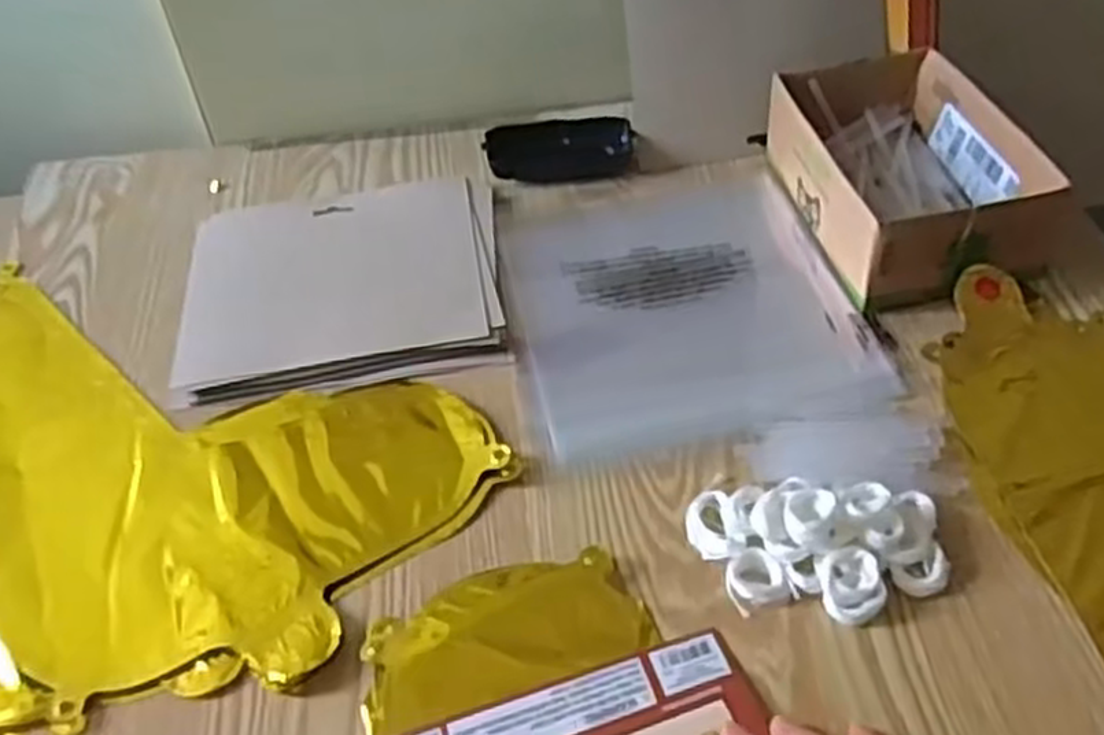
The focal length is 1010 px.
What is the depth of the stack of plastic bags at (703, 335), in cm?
65.3
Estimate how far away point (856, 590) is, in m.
0.462
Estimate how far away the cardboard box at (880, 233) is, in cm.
68.7
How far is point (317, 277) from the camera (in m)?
0.658
